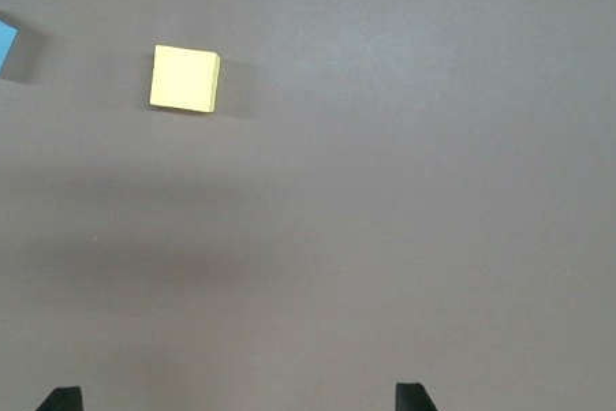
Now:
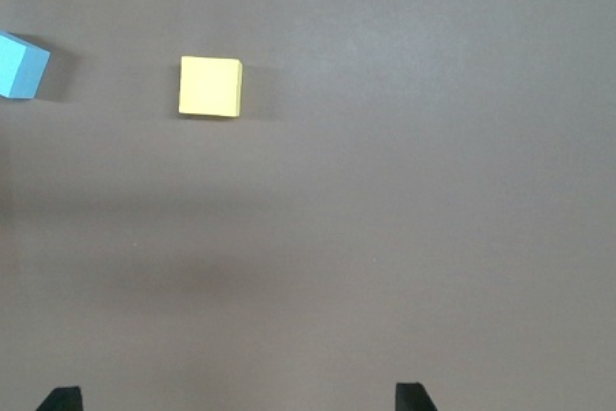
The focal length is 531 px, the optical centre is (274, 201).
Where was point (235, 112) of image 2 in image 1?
[210, 107]
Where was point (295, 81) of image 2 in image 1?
[274, 79]
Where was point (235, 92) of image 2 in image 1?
[211, 86]
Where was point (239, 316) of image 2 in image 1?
[202, 317]
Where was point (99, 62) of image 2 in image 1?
[68, 44]
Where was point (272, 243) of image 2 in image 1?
[240, 245]
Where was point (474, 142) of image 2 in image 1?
[452, 154]
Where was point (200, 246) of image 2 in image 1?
[164, 243]
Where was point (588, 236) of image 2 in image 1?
[557, 256]
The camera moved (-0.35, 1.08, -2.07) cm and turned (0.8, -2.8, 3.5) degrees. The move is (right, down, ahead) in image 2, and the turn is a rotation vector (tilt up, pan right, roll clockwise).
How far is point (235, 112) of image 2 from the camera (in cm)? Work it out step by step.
Match in image 1: (210, 107)
Lens distortion: small
With the camera's turn undone = (210, 107) rotated by (-0.8, 2.8, -3.5) degrees = (231, 118)
Disparity in y = 118 - 112 = 6 px, too small to triangulate
Depth by eye ≈ 57.4 cm
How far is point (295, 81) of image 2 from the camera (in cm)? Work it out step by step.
Match in image 1: (274, 79)
Lens distortion: small
With the camera's turn undone = (274, 79) rotated by (-0.8, 2.8, -3.5) degrees = (293, 86)
Disparity in y = 86 - 81 = 5 px, too small to triangulate
Depth by eye ≈ 62.2 cm
